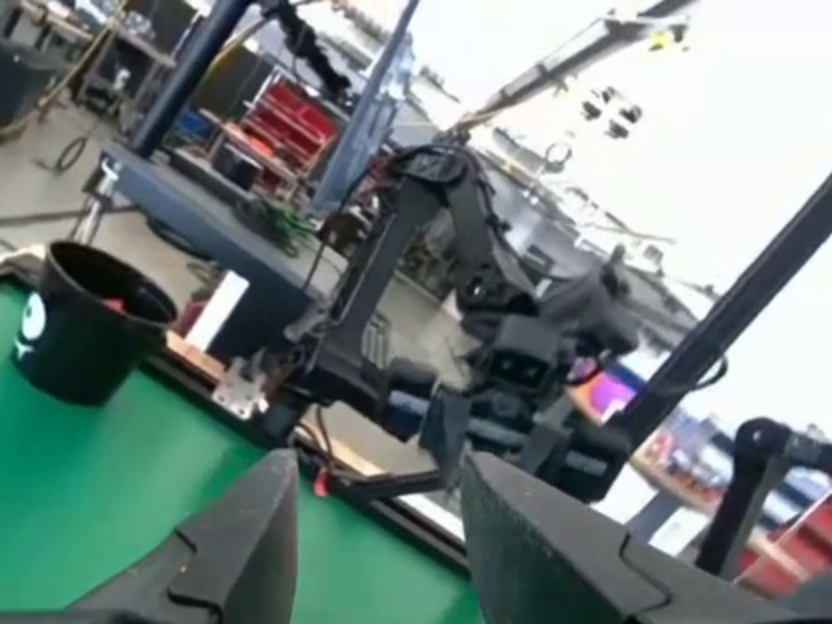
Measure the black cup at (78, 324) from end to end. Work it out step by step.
Physical size ≈ 12.1 cm
Opposite edges: (28, 304), (150, 353)
Size in the image = √((150 - 28)² + (353 - 304)²) = 131 px
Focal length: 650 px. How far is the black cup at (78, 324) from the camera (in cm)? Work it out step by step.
Depth = focal length × physical size / size in the image = 650 × 12.1 / 131 = 60.0 cm
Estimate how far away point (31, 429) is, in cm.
55.8
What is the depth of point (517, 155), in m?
4.328
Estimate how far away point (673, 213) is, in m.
4.068
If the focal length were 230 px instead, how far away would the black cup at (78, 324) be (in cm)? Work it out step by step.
Depth = focal length × physical size / size in the image = 230 × 12.1 / 131 = 21.2 cm
